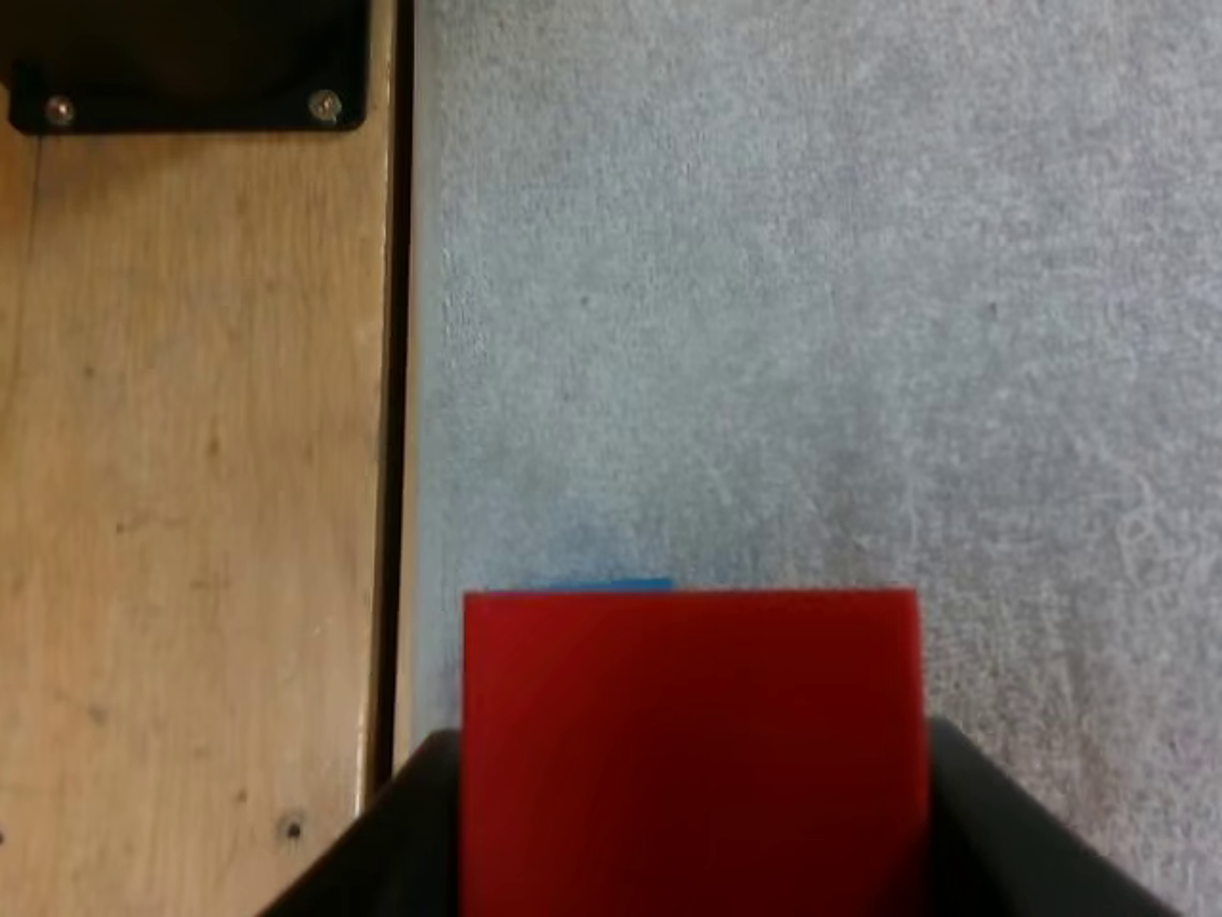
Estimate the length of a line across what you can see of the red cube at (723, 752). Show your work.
Real size ≈ 3.7 cm
Edges: (463, 752), (927, 752)
Size in pixels = 927 - 463 = 464 px
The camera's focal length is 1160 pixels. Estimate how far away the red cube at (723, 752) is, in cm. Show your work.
Distance = focal length * real size / size in pixels = 1160 * 3.7 / 464 = 9.2 cm
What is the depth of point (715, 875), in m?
0.091
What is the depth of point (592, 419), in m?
0.288
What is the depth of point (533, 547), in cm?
28.1
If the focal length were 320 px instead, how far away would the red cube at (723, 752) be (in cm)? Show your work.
Distance = focal length * real size / size in pixels = 320 * 3.7 / 464 = 2.6 cm
